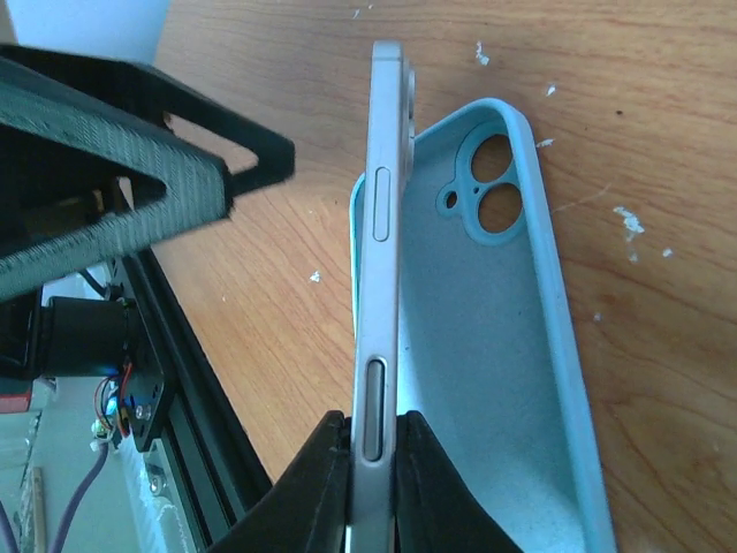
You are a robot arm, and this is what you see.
Please report the distance between the lens and the spot at pixel 437,403. Answer: Close to 14.9cm.
How far into the scene is the spot at pixel 146,393, counting from the camera? Answer: 32.5cm, roughly.
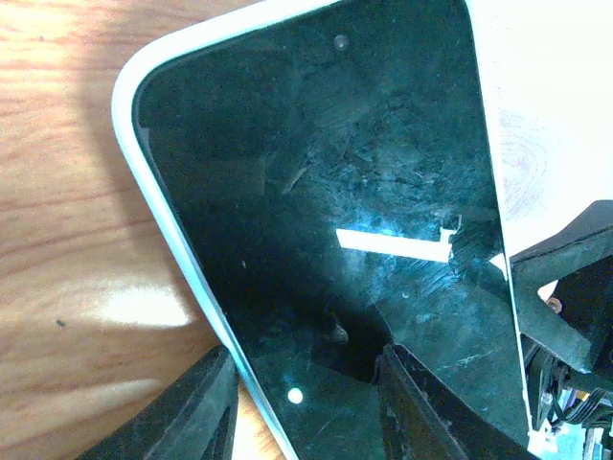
Please report the distance between the lens and the spot at pixel 286,384. Answer: Close to 9.4cm.
How far into the scene is the spot at pixel 121,410, counting from the camera? Answer: 7.9cm, roughly.
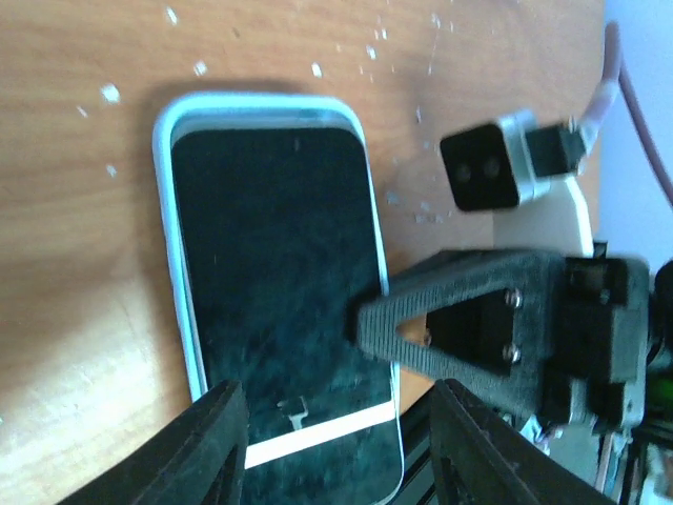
Please report the distance between the lens and the spot at pixel 118,363. Answer: Close to 12.2cm.
How far into the scene is the spot at pixel 266,18, counting from the camera? Answer: 15.2cm, roughly.
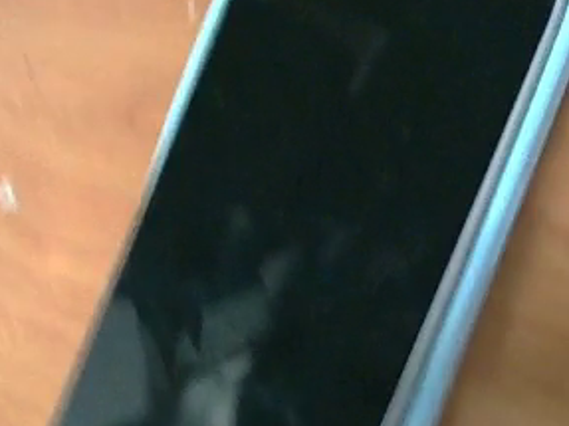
Please report the distance between the lens and the spot at pixel 550,228. Answer: Close to 13.9cm.
How far into the scene is the spot at pixel 349,100, counting from the camera? Answer: 14.9cm, roughly.
